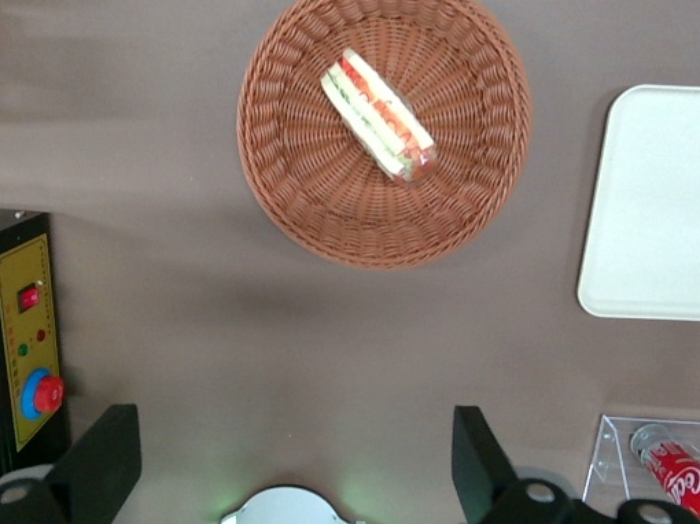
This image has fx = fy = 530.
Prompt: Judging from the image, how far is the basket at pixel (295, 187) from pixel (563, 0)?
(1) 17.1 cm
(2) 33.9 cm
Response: (2)

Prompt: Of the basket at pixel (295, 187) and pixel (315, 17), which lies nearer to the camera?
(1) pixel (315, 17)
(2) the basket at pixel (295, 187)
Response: (1)

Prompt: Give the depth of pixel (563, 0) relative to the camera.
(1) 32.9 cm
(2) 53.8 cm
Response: (2)

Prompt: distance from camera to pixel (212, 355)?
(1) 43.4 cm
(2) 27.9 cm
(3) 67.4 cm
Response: (3)

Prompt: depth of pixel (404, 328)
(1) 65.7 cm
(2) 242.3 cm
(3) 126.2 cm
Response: (1)

